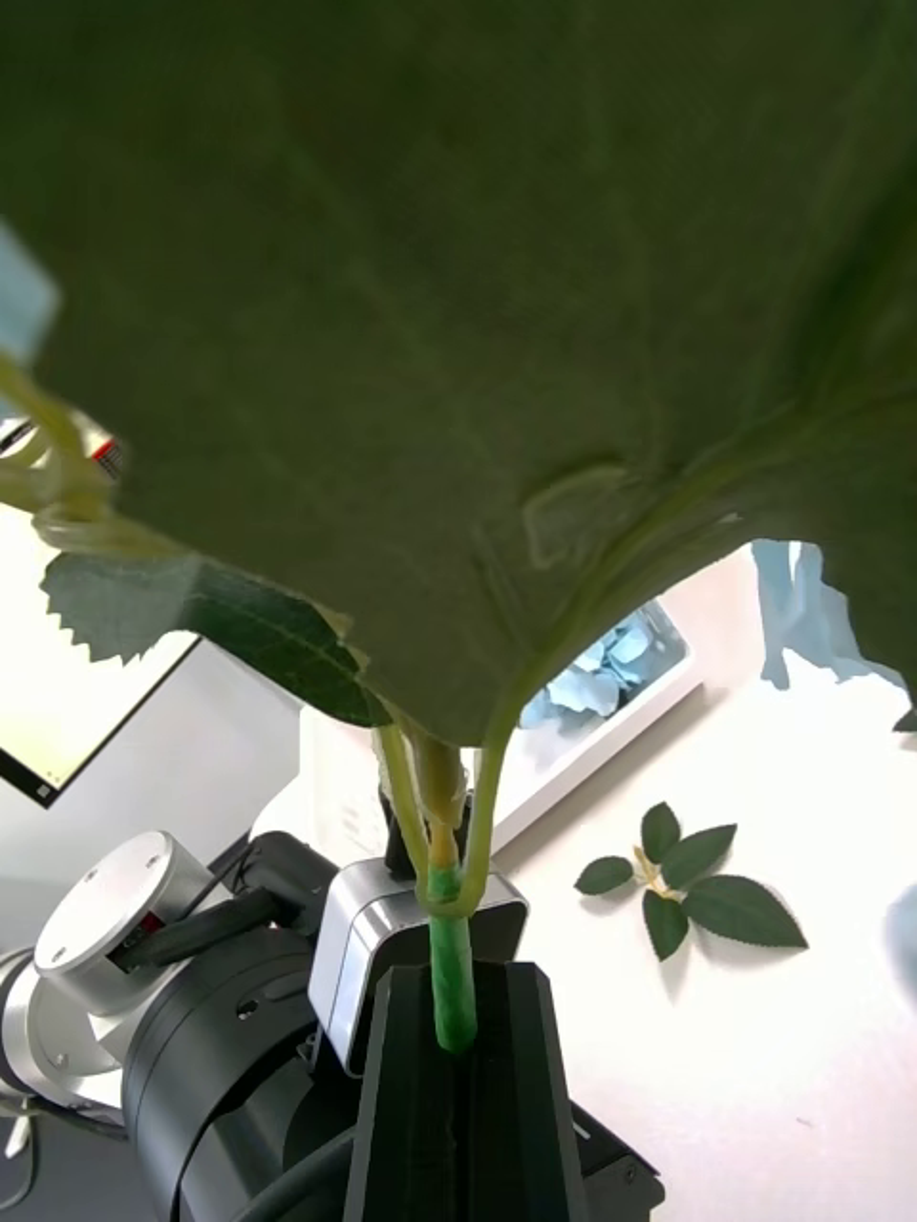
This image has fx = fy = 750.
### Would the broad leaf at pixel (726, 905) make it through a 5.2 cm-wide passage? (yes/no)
yes

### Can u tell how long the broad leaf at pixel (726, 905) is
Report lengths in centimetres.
~6.8 cm

